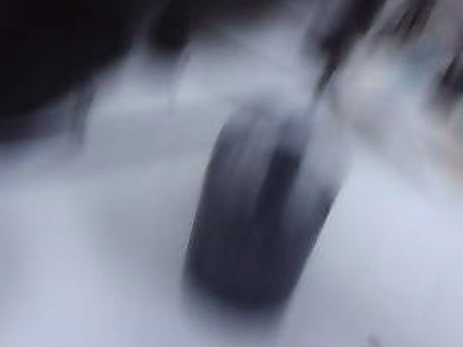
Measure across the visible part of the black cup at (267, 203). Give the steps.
Physical size ≈ 7.0 cm
Opposite edges: (203, 184), (325, 222)
Size in the image = √((325 − 203)² + (222 − 184)²) = 128 px
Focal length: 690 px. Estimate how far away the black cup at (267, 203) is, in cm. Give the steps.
Depth = focal length × physical size / size in the image = 690 × 7.0 / 128 = 37.7 cm
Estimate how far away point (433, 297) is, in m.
0.469
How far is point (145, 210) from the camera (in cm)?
48.3
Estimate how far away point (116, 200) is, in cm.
48.6
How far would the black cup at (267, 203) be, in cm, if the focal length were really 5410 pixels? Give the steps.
Depth = focal length × physical size / size in the image = 5410 × 7.0 / 128 = 295.9 cm
